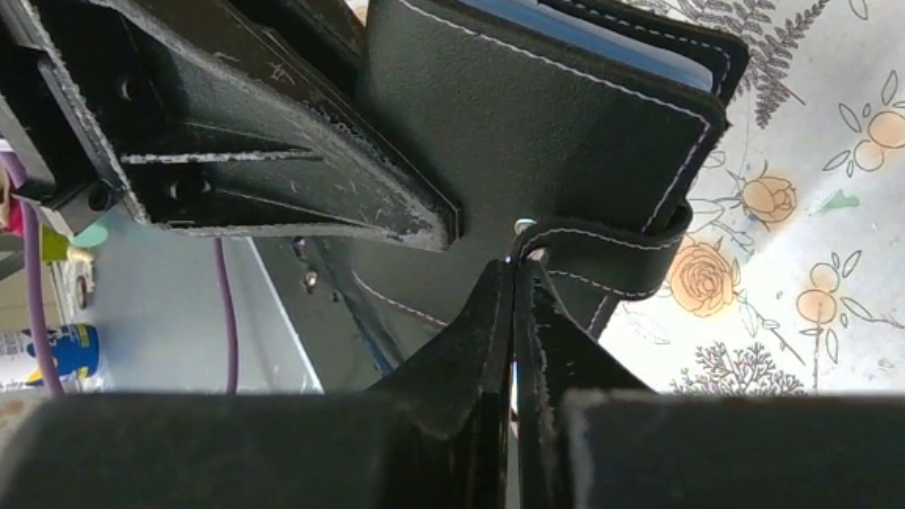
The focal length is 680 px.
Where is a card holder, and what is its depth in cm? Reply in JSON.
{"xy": [542, 93], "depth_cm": 12.7}
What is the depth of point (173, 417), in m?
0.03
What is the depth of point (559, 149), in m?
0.14
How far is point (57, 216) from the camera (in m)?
0.16
